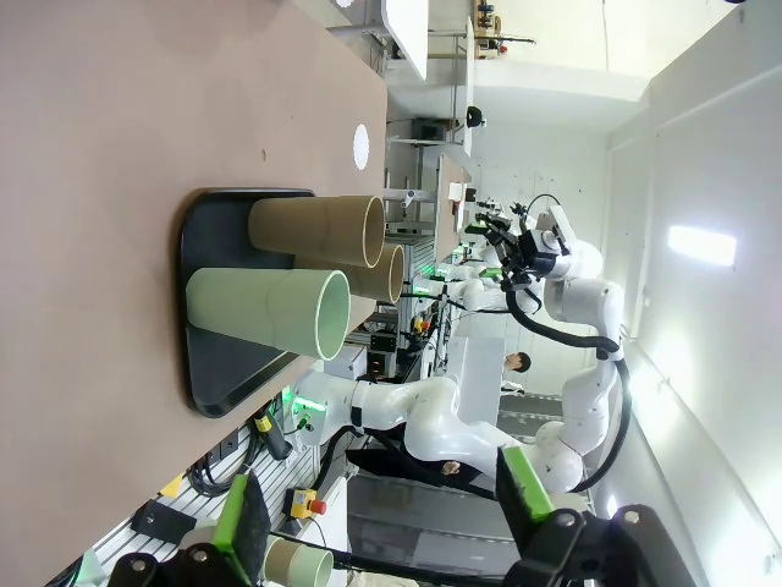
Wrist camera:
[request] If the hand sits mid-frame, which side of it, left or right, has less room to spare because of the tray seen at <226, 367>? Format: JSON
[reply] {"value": "left"}
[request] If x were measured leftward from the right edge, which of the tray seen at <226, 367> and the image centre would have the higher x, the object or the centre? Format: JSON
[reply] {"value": "the object"}
